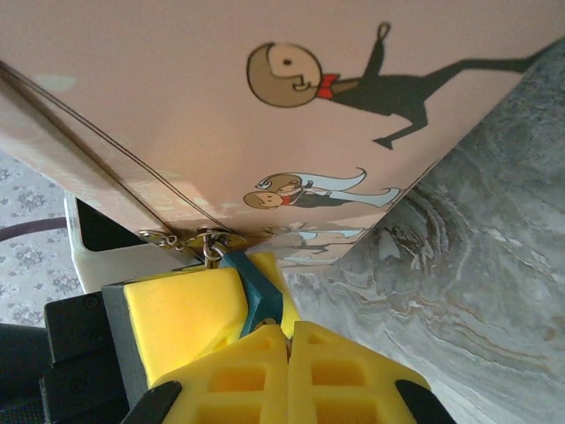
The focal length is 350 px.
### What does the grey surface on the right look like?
It has a swirling, marble-like pattern with streaks of grey, white and brown.

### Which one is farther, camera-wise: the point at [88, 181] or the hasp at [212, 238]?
the hasp at [212, 238]

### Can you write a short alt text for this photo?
A yellow robot gripper reaches toward the metal clasp of a pink box decorated with cartoon figures.

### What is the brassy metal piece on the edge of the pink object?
It looks like a metal clasp or latch.

